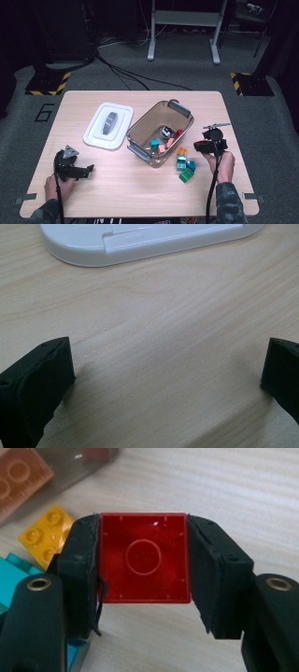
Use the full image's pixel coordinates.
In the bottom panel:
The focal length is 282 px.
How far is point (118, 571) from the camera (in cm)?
9.3
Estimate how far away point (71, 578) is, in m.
0.07
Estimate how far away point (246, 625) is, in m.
0.07
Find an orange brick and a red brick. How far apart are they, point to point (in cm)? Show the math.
Orange brick: at (46, 533), depth ≈ 16.7 cm
Red brick: at (143, 557), depth ≈ 9.4 cm
Difference across the image ≈ 5.1 cm
Depth difference = 16.7 - 9.4 = 7.3 cm
Total distance = √(difference across the image² + depth difference²) = √(5.1² + 7.3²) = 8.9 cm
